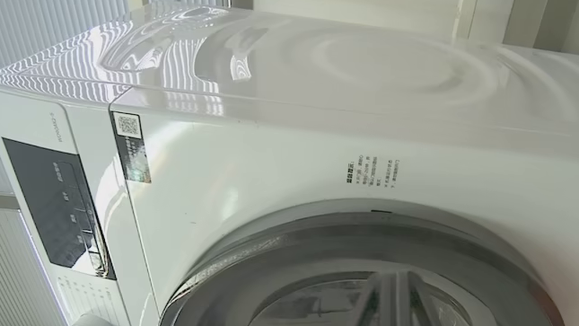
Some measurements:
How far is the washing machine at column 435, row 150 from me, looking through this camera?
38.8cm
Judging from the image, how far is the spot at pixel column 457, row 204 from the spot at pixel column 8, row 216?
162.8cm
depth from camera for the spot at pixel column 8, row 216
161.7cm
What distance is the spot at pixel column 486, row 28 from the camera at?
125.6cm
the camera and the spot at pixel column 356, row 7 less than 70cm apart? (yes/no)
no
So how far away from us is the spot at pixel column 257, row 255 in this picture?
41.4cm
